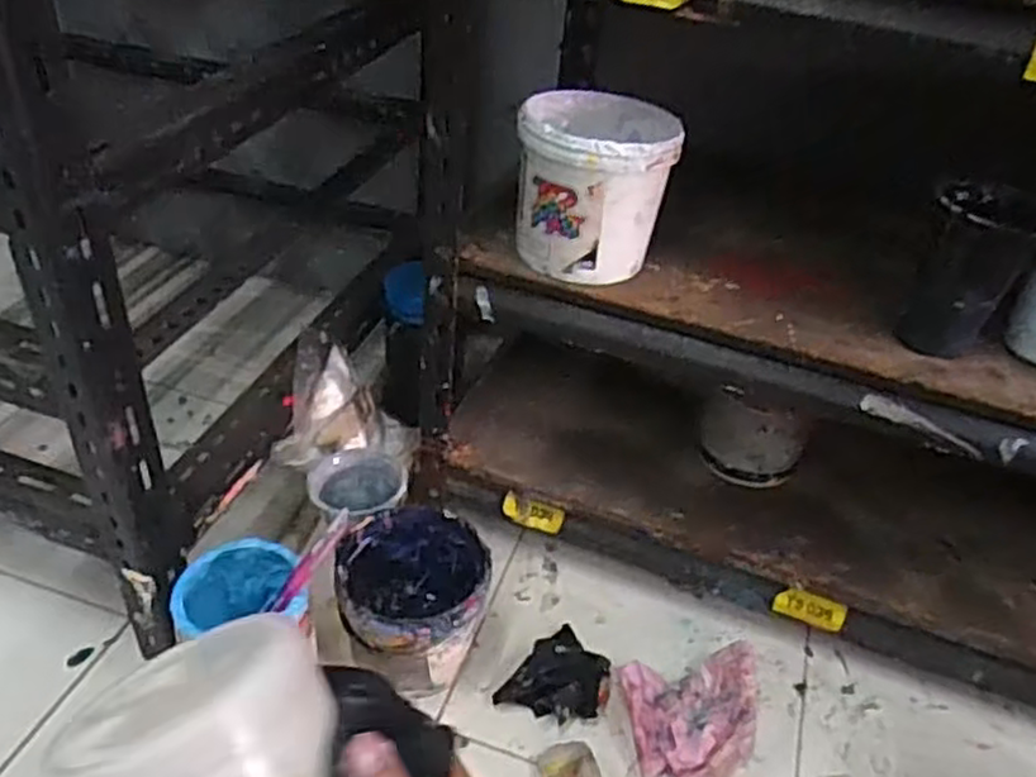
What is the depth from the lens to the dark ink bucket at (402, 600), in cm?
76.5
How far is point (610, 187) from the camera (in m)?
0.658
